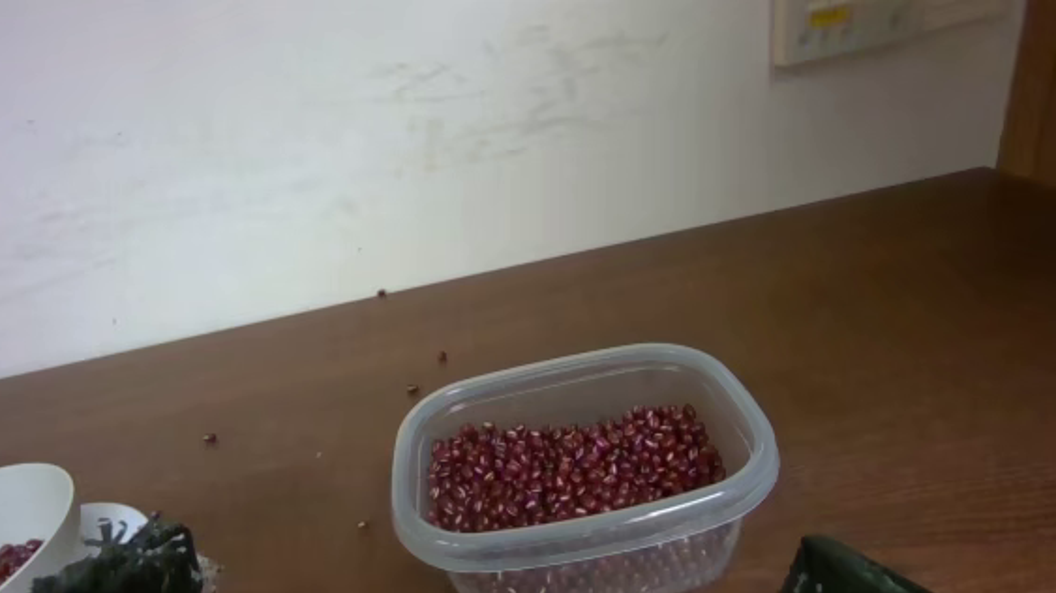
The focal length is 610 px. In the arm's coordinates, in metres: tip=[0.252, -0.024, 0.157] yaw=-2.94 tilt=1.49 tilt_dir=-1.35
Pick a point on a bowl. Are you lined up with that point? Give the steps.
Bowl: at (619, 560)
Spot straight below the gripper: below the picture
Offset right in the picture: about 0.024 m
Offset up in the picture: about 0.100 m
Picture right, in the arm's axes = (cos(yaw), sin(yaw)) = (cos(-2.94), sin(-2.94)) = (-0.980, -0.200)
Picture up, in the arm's axes = (-sin(yaw), cos(yaw)) = (0.200, -0.980)
Move = offset right * picture right + offset up * picture up = 0.024 * (-0.980, -0.200) + 0.100 * (0.200, -0.980) = (-0.004, -0.103) m
New position = tip + move = (0.252, -0.024) + (-0.004, -0.103) = (0.248, -0.127) m
Length of the move = sqrt((-0.004)^2 + (-0.103)^2) = 0.103 m
Lined up (within 0.02 m)? 0.103 >= 0.02, so no
